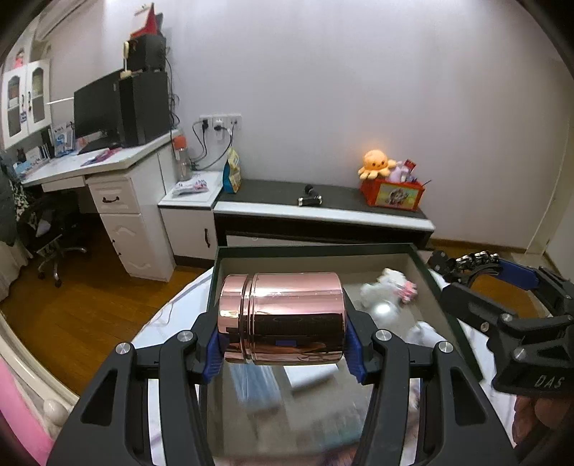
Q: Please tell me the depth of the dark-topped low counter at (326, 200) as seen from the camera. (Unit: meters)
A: The dark-topped low counter at (326, 200) sits 1.123 metres from the camera.
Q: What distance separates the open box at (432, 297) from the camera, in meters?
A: The camera's distance to the open box at (432, 297) comes out to 0.236 metres.
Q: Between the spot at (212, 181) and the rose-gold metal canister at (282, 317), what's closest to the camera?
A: Comparing how far the spot at (212, 181) and the rose-gold metal canister at (282, 317) are from the camera, the nearer is the rose-gold metal canister at (282, 317).
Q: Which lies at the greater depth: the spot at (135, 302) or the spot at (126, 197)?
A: Measured from the camera, the farther of the spot at (135, 302) and the spot at (126, 197) is the spot at (135, 302).
